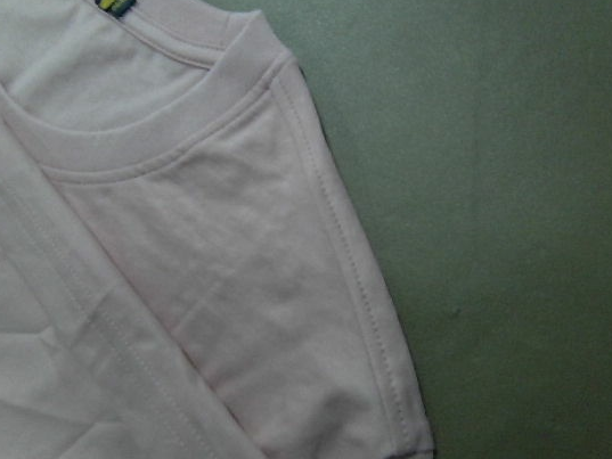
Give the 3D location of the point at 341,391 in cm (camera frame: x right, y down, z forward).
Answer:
(1.1, 4.9, 15.9)

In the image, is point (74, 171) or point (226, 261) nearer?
point (226, 261)

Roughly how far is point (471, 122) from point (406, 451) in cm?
10.1

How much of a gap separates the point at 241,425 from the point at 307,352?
32mm

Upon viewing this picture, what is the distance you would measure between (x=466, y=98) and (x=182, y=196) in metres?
0.101

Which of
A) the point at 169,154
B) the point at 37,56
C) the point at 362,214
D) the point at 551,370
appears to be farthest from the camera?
the point at 37,56

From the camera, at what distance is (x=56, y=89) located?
0.695ft

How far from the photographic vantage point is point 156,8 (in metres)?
0.204

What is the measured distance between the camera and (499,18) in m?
0.167

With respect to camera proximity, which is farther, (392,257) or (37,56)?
(37,56)

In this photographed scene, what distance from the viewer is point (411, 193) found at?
0.544 feet

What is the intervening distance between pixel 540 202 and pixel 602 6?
6.3cm

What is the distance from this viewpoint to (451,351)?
0.508ft

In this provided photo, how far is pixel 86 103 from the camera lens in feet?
0.676

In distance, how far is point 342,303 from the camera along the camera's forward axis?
0.540ft

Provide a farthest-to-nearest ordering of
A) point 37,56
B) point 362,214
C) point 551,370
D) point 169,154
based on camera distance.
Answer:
point 37,56, point 169,154, point 362,214, point 551,370

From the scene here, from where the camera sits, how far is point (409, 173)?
0.167 m

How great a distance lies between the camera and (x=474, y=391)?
5.95 inches

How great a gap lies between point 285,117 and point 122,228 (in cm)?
7.2

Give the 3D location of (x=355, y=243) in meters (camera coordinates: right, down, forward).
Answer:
(0.016, 0.004, 0.167)

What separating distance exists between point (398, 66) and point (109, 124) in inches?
4.30

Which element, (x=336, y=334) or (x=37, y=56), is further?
(x=37, y=56)

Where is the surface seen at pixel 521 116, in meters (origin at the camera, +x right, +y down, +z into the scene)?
(0.065, -0.034, 0.161)
